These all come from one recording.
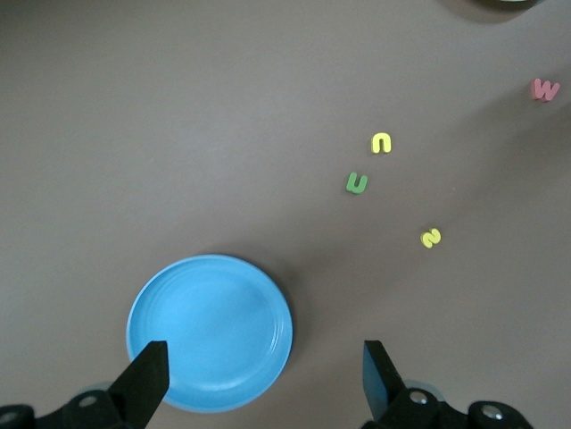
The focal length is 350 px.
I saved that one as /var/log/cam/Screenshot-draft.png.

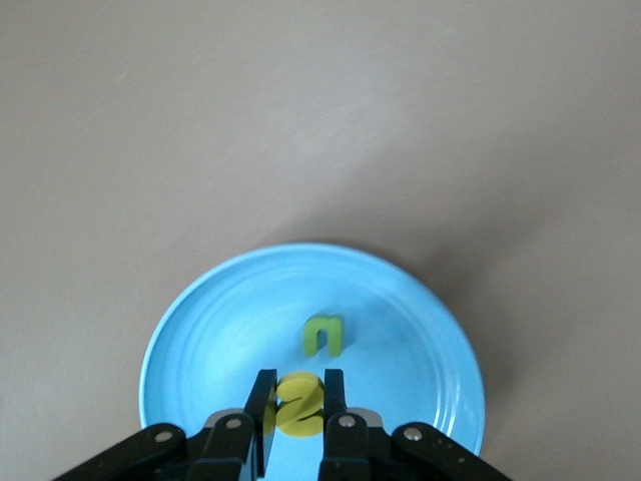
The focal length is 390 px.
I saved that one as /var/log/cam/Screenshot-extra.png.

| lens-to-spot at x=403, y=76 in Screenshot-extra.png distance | 214 millimeters. |
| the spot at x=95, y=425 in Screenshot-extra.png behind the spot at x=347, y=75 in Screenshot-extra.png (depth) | 43 millimeters. |
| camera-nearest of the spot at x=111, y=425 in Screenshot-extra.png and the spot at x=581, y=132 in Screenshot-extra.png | The spot at x=581, y=132 in Screenshot-extra.png. |
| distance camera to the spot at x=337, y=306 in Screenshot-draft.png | 455 millimeters. |
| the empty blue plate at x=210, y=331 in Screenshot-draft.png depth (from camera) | 439 millimeters. |
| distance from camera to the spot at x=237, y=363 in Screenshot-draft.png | 445 millimeters. |
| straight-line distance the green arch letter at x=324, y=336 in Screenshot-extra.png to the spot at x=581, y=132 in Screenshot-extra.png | 184 millimeters. |
